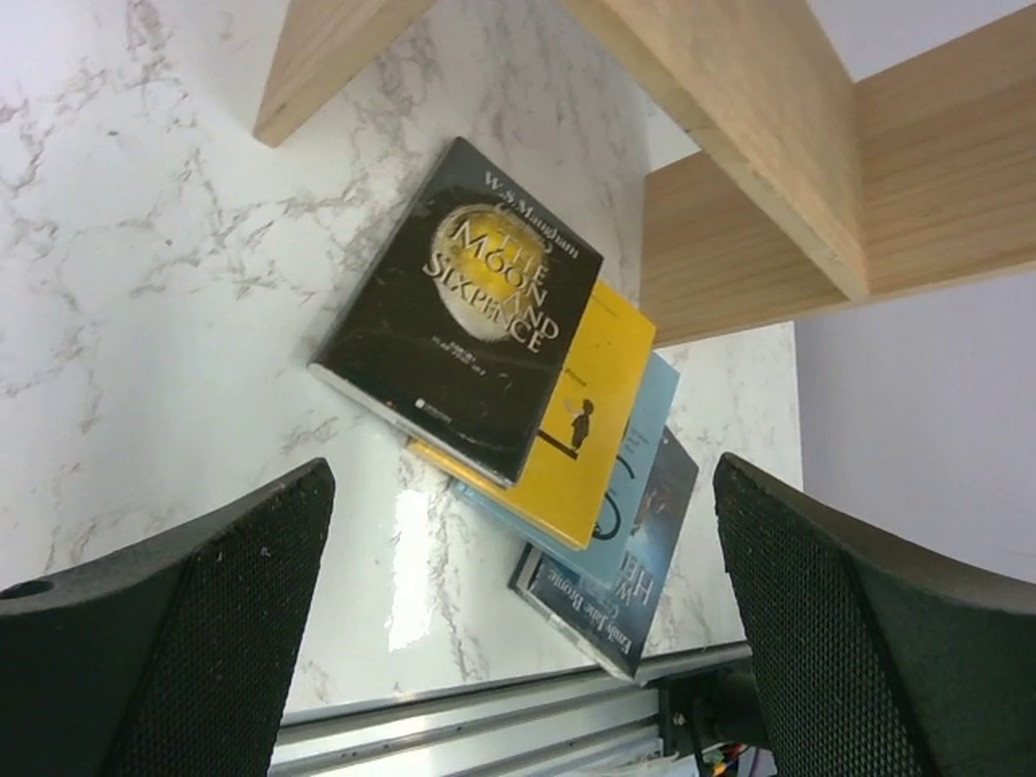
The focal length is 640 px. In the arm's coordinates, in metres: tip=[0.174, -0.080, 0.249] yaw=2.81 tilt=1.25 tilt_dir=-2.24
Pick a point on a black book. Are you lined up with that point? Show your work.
Black book: at (450, 340)
Going straight down, the gripper lands at: (186, 507)
Error right in the image: about 0.140 m
Error up in the image: about 0.112 m
Image right, in the arm's axes = (cos(yaw), sin(yaw)) = (cos(2.81), sin(2.81)) = (-0.946, 0.326)
Image up, in the arm's axes = (-sin(yaw), cos(yaw)) = (-0.326, -0.946)
Move = error right * image right + error up * image up = 0.140 * (-0.946, 0.326) + 0.112 * (-0.326, -0.946) = (-0.169, -0.060) m
Target = tip + move = (0.174, -0.080) + (-0.169, -0.060) = (0.005, -0.140) m
Distance to move = sqrt((-0.169)^2 + (-0.060)^2) = 0.179 m
Lined up (within 0.02 m)? 0.179 >= 0.02, so no
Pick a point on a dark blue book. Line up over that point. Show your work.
Dark blue book: at (606, 622)
Going straight down, the gripper lands at: (186, 507)
Error right in the image: about 0.313 m
Error up in the image: about -0.080 m
Image right, in the arm's axes = (cos(yaw), sin(yaw)) = (cos(2.81), sin(2.81)) = (-0.946, 0.326)
Image up, in the arm's axes = (-sin(yaw), cos(yaw)) = (-0.326, -0.946)
Move = error right * image right + error up * image up = 0.313 * (-0.946, 0.326) + (-0.080) * (-0.326, -0.946) = (-0.270, 0.178) m
Target = tip + move = (0.174, -0.080) + (-0.270, 0.178) = (-0.096, 0.098) m
Distance to move = sqrt((-0.270)^2 + 0.178^2) = 0.323 m
Lined up before the move (within 0.02 m)? 0.323 >= 0.02, so no
